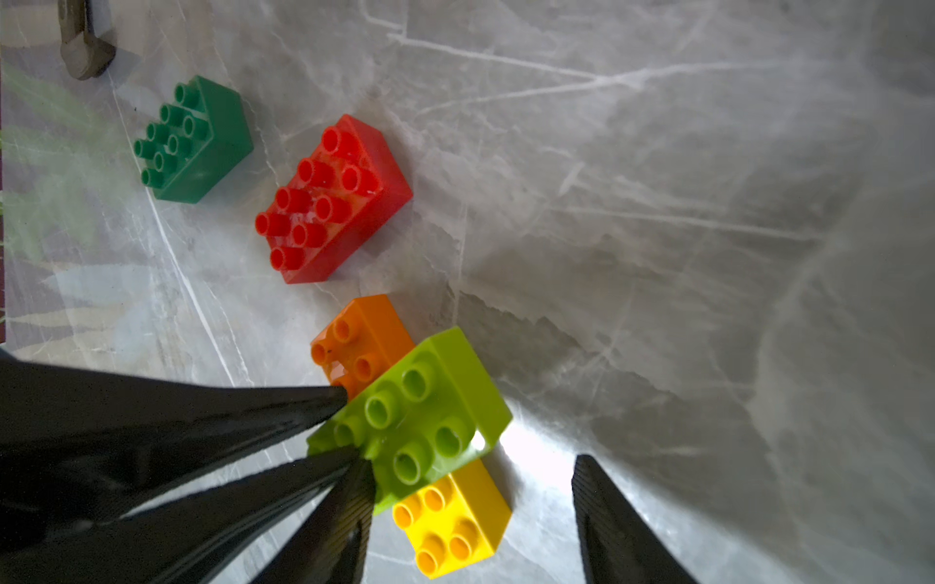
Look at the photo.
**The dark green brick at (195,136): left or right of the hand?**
Left

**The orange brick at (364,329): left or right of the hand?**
Left

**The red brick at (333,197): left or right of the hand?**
Left

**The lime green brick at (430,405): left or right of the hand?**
Left

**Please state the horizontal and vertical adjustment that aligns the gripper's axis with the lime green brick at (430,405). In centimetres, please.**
Left: 1.0 centimetres, then up: 2.1 centimetres

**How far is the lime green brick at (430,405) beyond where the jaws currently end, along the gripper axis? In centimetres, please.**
Around 0.5 centimetres

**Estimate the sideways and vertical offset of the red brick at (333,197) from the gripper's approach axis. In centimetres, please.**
Left: 5.1 centimetres, then up: 6.2 centimetres

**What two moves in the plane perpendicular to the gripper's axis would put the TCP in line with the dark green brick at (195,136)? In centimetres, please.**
Left: 13.0 centimetres, then up: 8.0 centimetres

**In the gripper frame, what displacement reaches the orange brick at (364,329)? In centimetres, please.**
Left: 3.9 centimetres, then up: 2.0 centimetres, then forward: 4.2 centimetres

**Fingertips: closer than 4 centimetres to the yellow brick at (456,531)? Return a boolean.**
True

